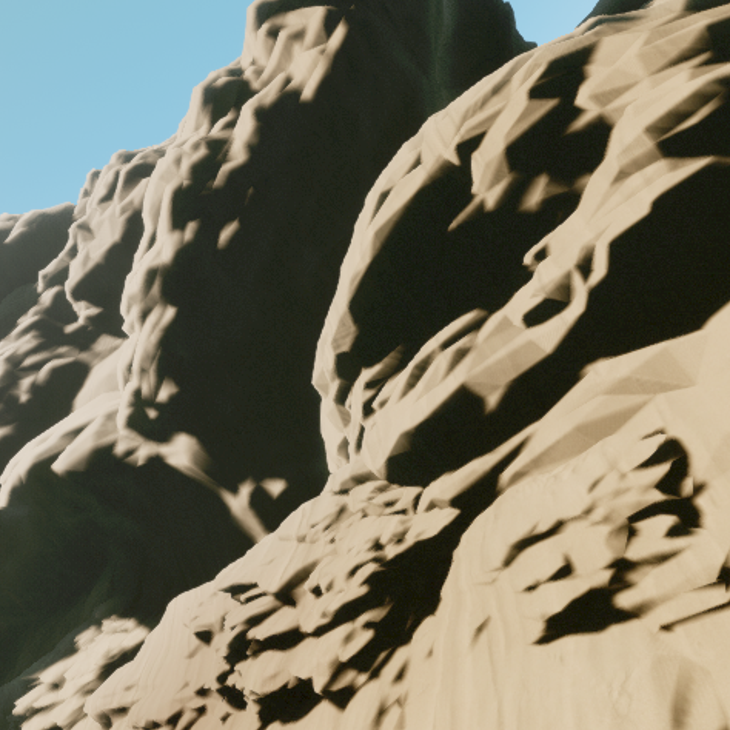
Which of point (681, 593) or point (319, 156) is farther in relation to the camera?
point (319, 156)

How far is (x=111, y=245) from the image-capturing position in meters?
50.3

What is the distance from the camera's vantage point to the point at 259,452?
3061 cm

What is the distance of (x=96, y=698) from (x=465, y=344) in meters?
22.1

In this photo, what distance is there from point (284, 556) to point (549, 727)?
10.2 m

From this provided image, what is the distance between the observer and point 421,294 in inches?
634

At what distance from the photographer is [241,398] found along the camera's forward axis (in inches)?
1322

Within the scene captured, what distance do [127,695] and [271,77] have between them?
36601 millimetres

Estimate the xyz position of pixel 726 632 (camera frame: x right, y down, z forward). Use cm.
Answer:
(569, 421, 739)

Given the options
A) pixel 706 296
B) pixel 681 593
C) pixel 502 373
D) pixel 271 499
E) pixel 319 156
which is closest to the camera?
pixel 681 593

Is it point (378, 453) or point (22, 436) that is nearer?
point (378, 453)

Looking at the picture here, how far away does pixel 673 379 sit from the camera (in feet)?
35.5

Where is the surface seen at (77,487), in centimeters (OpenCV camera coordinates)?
(-1888, 814, 3308)

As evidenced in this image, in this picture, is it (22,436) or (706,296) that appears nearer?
(706,296)

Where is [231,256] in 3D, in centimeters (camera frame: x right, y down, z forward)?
(-850, -691, 3231)

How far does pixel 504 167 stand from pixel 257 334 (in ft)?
74.1

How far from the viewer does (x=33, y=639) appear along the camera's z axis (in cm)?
3489

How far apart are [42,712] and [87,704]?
796cm

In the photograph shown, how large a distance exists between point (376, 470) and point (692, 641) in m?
9.93

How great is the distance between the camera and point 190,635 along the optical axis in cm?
1908

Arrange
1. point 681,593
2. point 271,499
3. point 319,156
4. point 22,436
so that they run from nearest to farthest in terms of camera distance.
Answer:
point 681,593, point 271,499, point 319,156, point 22,436

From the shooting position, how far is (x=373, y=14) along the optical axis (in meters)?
33.0

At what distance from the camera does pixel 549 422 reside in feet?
41.3
